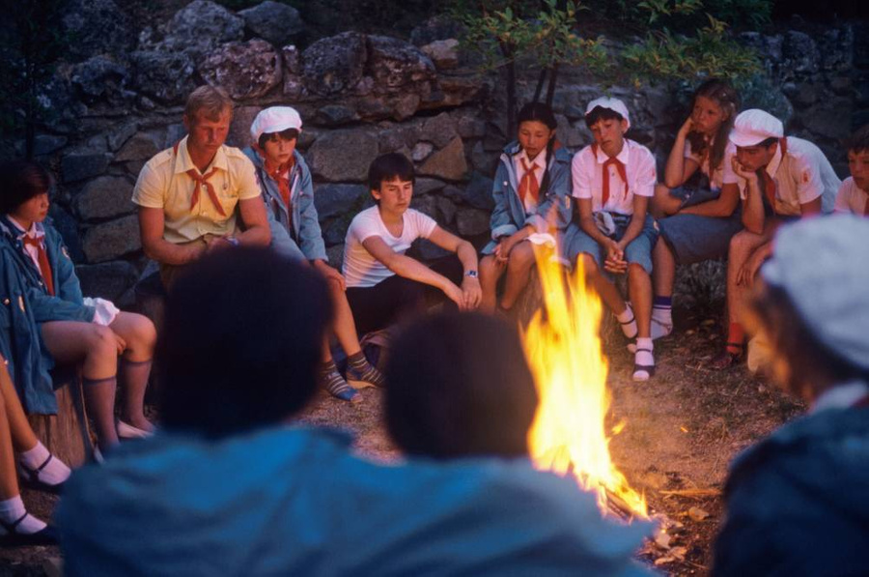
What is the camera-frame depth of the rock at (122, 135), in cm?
600.4
